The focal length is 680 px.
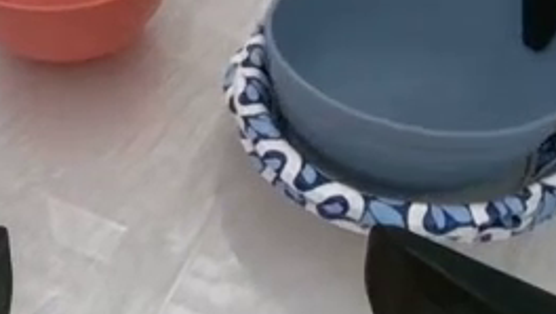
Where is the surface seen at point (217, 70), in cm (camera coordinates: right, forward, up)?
(-4.1, 45.1, 5.7)

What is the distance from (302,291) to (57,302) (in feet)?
0.396

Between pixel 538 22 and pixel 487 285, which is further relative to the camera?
pixel 538 22

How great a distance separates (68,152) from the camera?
1.255 feet

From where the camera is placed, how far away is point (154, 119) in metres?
0.412

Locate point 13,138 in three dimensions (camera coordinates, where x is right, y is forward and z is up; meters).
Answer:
(-0.155, 0.382, 0.011)

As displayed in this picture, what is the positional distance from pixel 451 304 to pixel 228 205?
29.3cm

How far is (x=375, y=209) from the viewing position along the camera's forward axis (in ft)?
1.047

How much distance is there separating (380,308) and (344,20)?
31.4cm

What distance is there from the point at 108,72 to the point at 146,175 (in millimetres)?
90

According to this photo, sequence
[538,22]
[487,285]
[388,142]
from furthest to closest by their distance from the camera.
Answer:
[538,22], [388,142], [487,285]

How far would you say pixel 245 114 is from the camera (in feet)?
1.133

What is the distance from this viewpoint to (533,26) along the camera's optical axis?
376 mm

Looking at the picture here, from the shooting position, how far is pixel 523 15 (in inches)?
14.97

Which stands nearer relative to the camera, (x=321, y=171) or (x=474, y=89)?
(x=321, y=171)

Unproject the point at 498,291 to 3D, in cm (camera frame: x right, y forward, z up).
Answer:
(2.5, 8.8, -1.6)

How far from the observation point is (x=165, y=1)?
0.492 metres

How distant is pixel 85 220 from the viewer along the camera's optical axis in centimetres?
35.5

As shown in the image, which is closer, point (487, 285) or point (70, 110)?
point (487, 285)

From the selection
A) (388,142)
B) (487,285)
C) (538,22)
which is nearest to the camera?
(487,285)

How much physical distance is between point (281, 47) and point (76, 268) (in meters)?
0.161

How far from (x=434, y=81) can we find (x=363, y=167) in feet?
0.329

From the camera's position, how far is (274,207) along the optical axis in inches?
15.11
